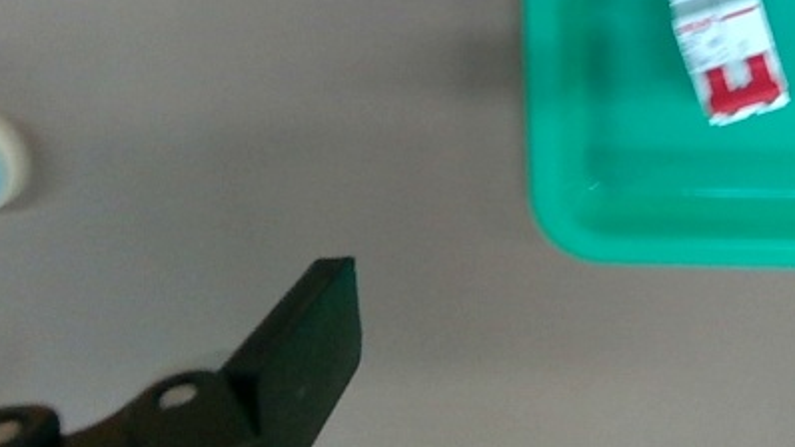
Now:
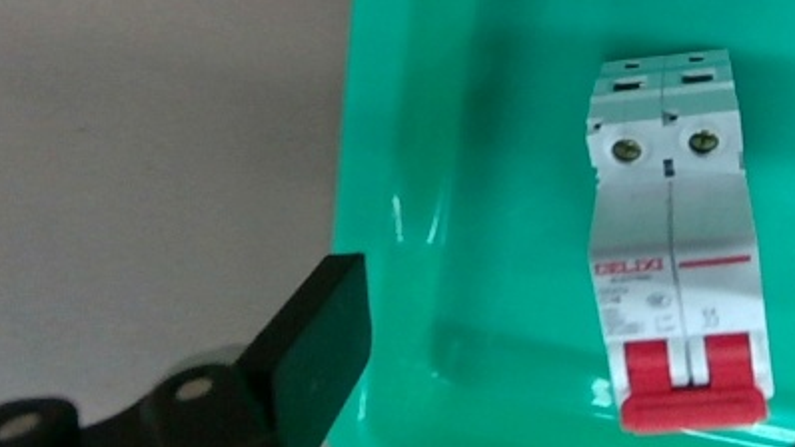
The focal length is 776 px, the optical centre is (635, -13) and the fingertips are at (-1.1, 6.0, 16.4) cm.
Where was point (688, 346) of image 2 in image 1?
[734, 66]
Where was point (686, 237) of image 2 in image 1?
[722, 6]
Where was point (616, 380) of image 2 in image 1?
[702, 95]
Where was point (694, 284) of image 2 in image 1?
[731, 28]
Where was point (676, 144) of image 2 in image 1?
out of view
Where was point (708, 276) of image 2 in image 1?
[737, 22]
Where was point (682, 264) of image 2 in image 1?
[723, 17]
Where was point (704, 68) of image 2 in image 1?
out of view
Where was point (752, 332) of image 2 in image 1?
[766, 51]
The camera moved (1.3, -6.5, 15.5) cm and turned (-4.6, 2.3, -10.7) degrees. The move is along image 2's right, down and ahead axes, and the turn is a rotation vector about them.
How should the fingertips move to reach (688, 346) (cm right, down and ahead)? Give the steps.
Same point in image 1: (734, 66)
Lens distortion: small
Without the rotation = (734, 66) rotated by (4.6, -2.3, 10.7) degrees = (692, 18)
Disparity in y = 18 − 346 = -328 px
Pixels from centre = 18 − (-13) = 31 px
Depth = (focal length × move down − pixels from centre × move ahead) ÷ disparity = (776 × (-6.5) − 31 × 15.5) ÷ (-328) = (-5044 − 480.5) ÷ (-328) = -5524.5 ÷ (-328) = 16.8 cm
Right of the camera = (x − centre x) × depth ÷ focal length = (688 − 635) × 16.8 ÷ 776 = 1.1 cm
Down from the camera = (y − centre y) × depth ÷ focal length = (346 − (-13)) × 16.8 ÷ 776 = 7.8 cm
Offset = (right, down, depth) − fingertips = (1.1, 7.8, 16.8) − (-1.1, 6.0, 16.4) = (2.2, 1.8, 0.4) cm
If I closed now, would that point be between the fingertips? no
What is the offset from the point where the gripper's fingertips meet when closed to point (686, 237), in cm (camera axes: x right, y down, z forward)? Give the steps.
Same point in image 1: (722, 6)
Lens distortion: small
Without the rotation = (722, 6) rotated by (4.6, -2.3, 10.7) degrees = (692, -43)
Disparity in y = -43 − 237 = -280 px
Pixels from centre = -43 − (-13) = -30 px
Depth = (focal length × move down − pixels from centre × move ahead) ÷ disparity = (776 × (-6.5) − (-30) × 15.5) ÷ (-280) = (-5044 − (-465)) ÷ (-280) = -4579 ÷ (-280) = 16.4 cm
Right of the camera = (x − centre x) × depth ÷ focal length = (686 − 635) × 16.4 ÷ 776 = 1.1 cm
Down from the camera = (y − centre y) × depth ÷ focal length = (237 − (-13)) × 16.4 ÷ 776 = 5.3 cm
Offset = (right, down, depth) − fingertips = (1.1, 5.3, 16.4) − (-1.1, 6.0, 16.4) = (2.2, -0.7, 0.0) cm
If I closed now, would that point be between the fingertips? maybe
